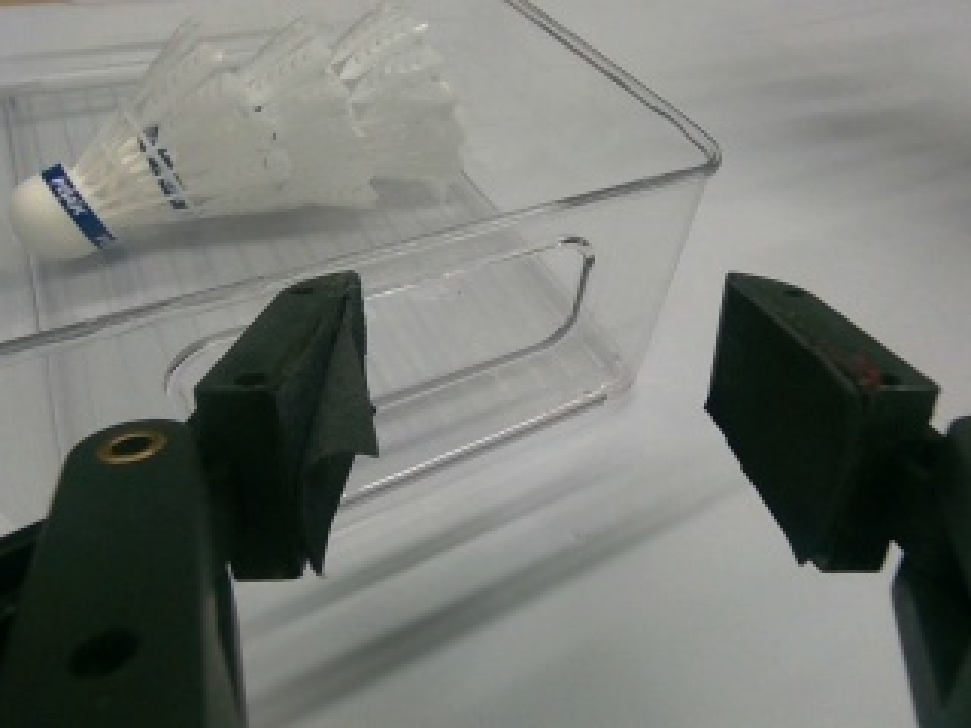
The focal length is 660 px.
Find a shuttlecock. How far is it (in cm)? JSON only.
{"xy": [271, 134], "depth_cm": 20.8}
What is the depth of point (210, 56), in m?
0.201
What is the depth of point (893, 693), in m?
0.150
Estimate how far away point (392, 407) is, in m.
0.187
